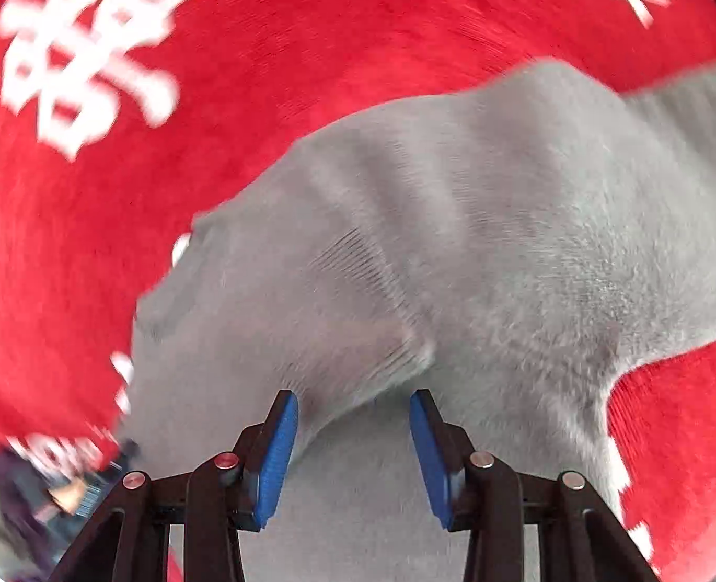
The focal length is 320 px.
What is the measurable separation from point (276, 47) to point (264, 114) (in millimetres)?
55

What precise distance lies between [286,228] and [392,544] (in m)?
0.176

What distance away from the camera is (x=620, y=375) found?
0.092m

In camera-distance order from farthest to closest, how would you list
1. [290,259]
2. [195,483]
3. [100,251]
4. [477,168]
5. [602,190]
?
[100,251] > [290,259] > [477,168] > [602,190] > [195,483]

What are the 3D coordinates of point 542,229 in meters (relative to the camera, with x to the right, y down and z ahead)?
(0.077, -0.027, 0.119)

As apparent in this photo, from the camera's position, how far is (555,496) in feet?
0.198

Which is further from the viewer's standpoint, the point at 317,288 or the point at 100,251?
the point at 100,251

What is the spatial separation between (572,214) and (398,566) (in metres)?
0.180

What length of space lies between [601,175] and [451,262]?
84 mm

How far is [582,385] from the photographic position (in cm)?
9.9

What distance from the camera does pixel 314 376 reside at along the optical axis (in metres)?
0.147

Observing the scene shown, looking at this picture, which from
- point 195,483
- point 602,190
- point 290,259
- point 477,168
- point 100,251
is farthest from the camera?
point 100,251

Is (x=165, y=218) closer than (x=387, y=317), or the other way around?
(x=387, y=317)

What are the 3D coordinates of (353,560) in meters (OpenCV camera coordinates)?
(-0.002, 0.138, 0.124)

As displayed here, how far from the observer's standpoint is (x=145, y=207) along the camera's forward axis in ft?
0.737

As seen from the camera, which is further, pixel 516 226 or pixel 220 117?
pixel 220 117

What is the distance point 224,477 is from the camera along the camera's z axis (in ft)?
0.225

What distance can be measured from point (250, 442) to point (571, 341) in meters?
0.122

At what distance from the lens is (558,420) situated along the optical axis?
10.0cm

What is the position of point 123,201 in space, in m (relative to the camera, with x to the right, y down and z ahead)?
(-0.194, -0.079, 0.210)

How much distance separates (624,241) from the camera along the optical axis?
0.100 meters

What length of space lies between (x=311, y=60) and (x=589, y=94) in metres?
0.181

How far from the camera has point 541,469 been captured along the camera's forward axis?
98mm
